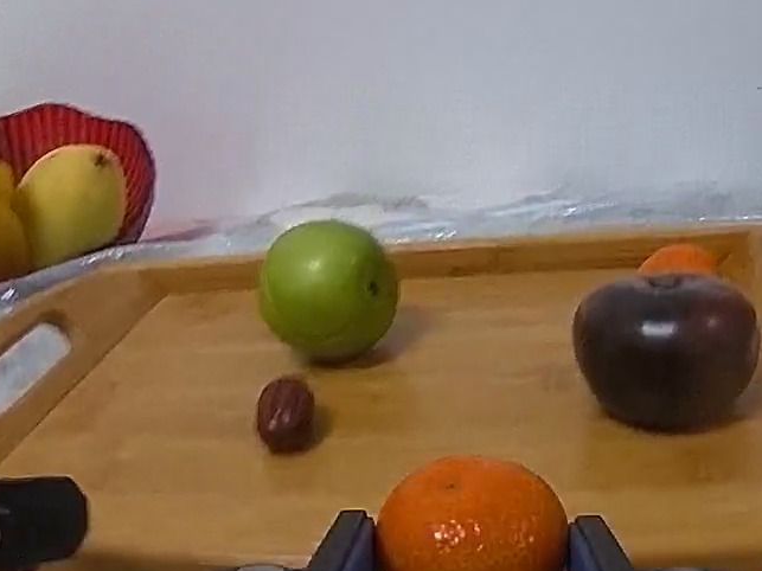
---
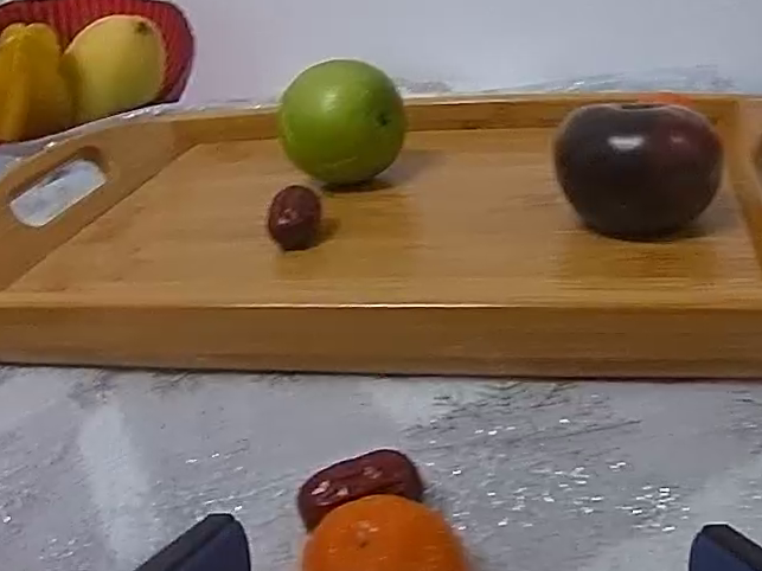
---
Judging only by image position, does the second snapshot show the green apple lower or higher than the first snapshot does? Higher
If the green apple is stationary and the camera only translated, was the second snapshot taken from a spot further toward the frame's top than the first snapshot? No
